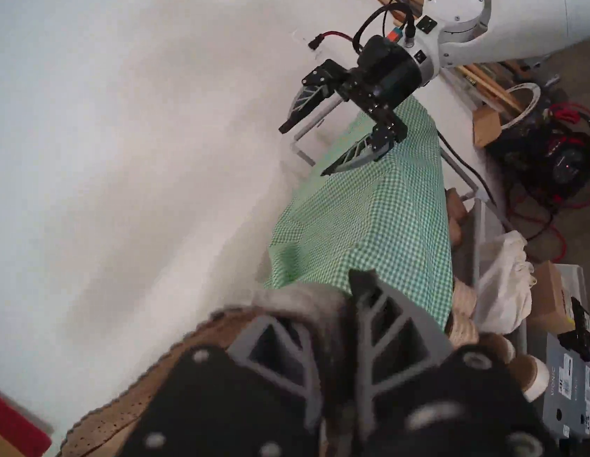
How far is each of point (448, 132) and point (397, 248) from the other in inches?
50.05

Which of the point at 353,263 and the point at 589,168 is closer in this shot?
the point at 353,263

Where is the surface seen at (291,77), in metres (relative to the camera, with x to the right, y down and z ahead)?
(-0.015, -0.431, 0.944)

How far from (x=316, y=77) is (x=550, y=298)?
0.660 m

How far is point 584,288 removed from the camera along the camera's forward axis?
1.001 meters

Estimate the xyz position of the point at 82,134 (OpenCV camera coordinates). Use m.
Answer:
(-0.374, -0.158, 0.582)

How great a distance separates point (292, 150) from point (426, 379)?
811mm

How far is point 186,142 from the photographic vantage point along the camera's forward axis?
69.1 cm

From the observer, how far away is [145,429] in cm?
6.9

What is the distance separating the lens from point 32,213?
0.504m

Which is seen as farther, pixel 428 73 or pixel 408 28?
pixel 428 73

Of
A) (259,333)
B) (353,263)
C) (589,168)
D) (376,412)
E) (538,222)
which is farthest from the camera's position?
(538,222)

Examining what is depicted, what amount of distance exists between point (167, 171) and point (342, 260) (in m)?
0.432

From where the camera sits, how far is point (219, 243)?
66.0 centimetres

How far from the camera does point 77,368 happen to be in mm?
473

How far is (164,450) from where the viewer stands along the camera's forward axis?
62mm

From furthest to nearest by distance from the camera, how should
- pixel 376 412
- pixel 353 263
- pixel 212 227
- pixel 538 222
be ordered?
pixel 538 222 → pixel 212 227 → pixel 353 263 → pixel 376 412

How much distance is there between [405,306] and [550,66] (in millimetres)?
2622

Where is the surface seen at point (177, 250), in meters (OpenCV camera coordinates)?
(-0.206, 0.040, 0.613)

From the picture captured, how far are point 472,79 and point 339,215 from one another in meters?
1.517

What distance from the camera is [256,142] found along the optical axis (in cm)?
79.1

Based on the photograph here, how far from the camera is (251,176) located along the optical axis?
2.467 feet

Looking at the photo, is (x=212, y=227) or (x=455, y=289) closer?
(x=455, y=289)
